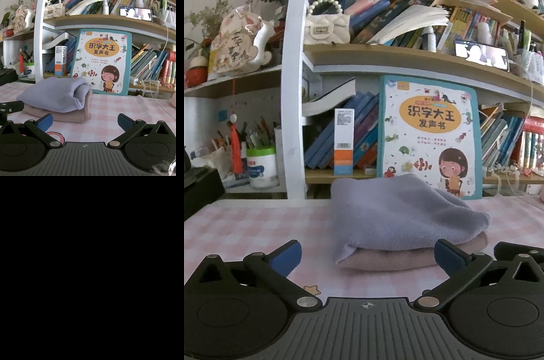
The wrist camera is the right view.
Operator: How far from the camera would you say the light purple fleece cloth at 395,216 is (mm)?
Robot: about 227 mm
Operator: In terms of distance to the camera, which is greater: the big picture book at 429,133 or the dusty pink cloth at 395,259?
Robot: the big picture book
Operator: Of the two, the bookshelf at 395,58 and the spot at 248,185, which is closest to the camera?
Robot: the bookshelf at 395,58
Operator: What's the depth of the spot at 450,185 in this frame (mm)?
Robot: about 422 mm
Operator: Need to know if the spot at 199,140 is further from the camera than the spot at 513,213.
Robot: yes
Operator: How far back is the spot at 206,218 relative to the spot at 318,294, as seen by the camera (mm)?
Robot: about 136 mm
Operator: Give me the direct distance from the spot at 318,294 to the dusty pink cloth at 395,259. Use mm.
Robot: about 88 mm
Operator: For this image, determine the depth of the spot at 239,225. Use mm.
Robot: about 307 mm
